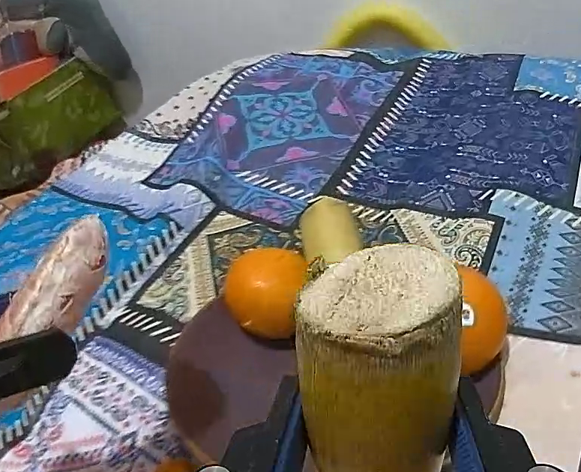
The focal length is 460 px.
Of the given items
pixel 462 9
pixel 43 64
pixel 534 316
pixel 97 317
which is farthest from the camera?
pixel 43 64

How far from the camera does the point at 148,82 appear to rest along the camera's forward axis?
62.09 inches

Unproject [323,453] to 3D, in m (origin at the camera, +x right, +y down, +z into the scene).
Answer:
(0.006, 0.050, 0.099)

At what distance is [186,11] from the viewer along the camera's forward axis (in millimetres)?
1358

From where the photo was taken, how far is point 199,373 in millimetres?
270

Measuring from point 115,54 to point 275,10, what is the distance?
1.923 ft

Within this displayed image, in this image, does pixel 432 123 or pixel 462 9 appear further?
pixel 462 9

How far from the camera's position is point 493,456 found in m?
0.075

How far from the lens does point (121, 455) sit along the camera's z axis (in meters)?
0.252

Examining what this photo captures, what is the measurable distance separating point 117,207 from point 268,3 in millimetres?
1049

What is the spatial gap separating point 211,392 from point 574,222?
0.972 ft

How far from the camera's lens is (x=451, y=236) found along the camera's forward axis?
338 millimetres

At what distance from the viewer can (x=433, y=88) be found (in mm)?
498

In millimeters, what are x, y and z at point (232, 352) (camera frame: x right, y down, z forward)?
(-39, 74, 291)

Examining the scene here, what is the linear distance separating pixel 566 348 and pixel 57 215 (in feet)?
1.593

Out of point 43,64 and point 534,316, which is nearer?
point 534,316

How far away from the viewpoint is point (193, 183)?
0.427 metres

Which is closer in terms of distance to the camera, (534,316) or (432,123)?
(534,316)

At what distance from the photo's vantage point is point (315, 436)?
9.9 cm

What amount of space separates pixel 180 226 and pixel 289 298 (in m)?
0.166

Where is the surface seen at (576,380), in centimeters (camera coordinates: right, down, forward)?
(15.8, 8.0, 21.4)

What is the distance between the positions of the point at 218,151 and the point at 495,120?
27.3cm

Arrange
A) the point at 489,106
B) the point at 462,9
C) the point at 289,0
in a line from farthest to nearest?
the point at 289,0 → the point at 462,9 → the point at 489,106
